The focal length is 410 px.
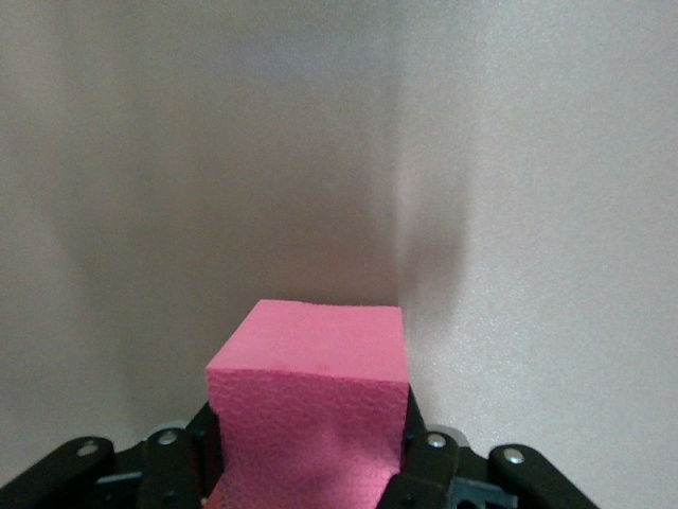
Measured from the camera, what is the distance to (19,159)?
7.39 inches

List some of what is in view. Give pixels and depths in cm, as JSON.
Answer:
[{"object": "block", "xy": [309, 415], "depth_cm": 12.1}]

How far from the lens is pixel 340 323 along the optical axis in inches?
6.03

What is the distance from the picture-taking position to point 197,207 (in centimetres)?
18.0

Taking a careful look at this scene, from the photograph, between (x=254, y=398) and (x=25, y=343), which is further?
(x=25, y=343)

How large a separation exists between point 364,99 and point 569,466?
18.0cm

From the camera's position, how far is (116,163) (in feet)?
0.594

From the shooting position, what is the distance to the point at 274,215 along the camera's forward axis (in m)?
0.176

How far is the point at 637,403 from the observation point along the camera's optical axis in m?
0.169

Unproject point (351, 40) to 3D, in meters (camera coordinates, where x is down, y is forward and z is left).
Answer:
(-0.083, 0.156, -0.003)

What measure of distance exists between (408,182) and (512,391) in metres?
0.100

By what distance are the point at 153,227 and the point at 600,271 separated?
19.0 centimetres

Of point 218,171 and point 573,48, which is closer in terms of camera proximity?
point 573,48

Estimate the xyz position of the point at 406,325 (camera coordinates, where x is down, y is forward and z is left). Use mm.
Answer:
(28, 177, -28)

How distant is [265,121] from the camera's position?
0.550 feet

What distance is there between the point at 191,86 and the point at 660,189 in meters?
0.187

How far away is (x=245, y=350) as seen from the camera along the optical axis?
130 mm

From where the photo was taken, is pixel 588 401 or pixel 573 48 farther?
pixel 588 401
